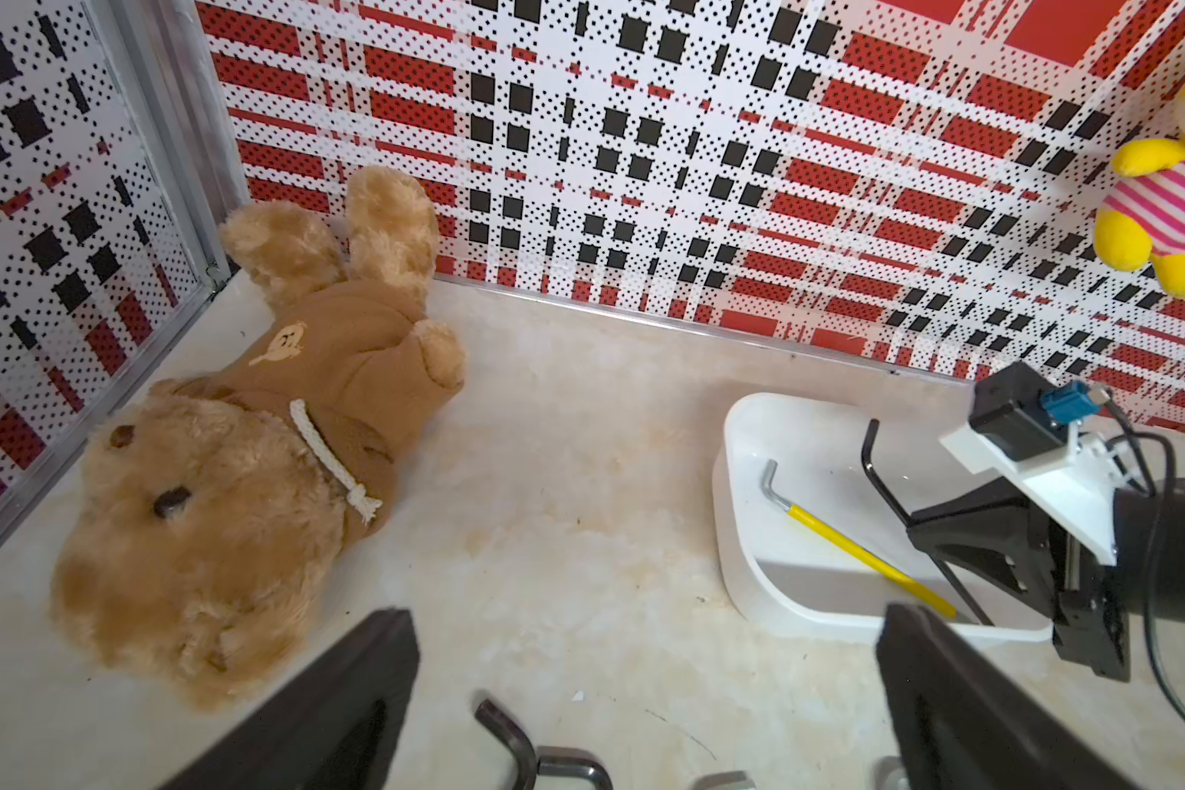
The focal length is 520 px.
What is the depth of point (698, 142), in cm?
46.2
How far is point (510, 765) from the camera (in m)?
0.277
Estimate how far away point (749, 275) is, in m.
0.568
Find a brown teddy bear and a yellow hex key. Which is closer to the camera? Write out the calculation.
Brown teddy bear: pixel (244, 460), depth ≈ 25.1 cm
Yellow hex key: pixel (857, 552), depth ≈ 41.4 cm
Depths: 25.1 < 41.4
Closer to the camera: brown teddy bear
